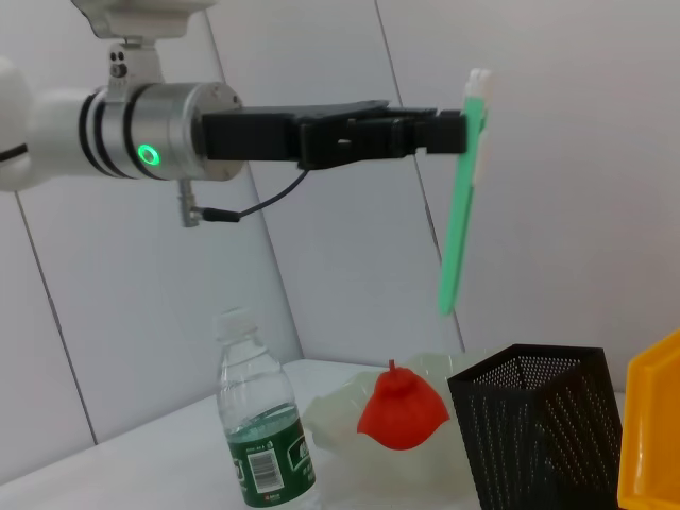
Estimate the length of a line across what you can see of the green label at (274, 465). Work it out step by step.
True size ≈ 5.7 cm
Edges: (237, 478), (308, 455)
Apparent size = sqrt((308 - 237)^2 + (478 - 455)^2) = 75 px
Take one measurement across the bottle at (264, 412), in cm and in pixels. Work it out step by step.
True size ≈ 5.7 cm
Edges: (223, 424), (295, 404)
Apparent size = sqrt((295 - 223)^2 + (424 - 404)^2) = 75 px
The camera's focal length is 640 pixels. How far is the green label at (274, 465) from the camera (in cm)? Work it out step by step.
Distance from the camera = focal length * true size / apparent size = 640 * 5.7 / 75 = 48.6 cm
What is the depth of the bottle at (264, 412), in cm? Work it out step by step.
Distance from the camera = focal length * true size / apparent size = 640 * 5.7 / 75 = 48.6 cm
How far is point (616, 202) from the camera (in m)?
0.555
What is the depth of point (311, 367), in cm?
99.4
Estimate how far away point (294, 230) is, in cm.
99.6
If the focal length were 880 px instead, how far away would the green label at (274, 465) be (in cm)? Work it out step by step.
Distance from the camera = focal length * true size / apparent size = 880 * 5.7 / 75 = 66.9 cm
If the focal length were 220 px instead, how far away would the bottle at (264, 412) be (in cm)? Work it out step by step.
Distance from the camera = focal length * true size / apparent size = 220 * 5.7 / 75 = 16.7 cm
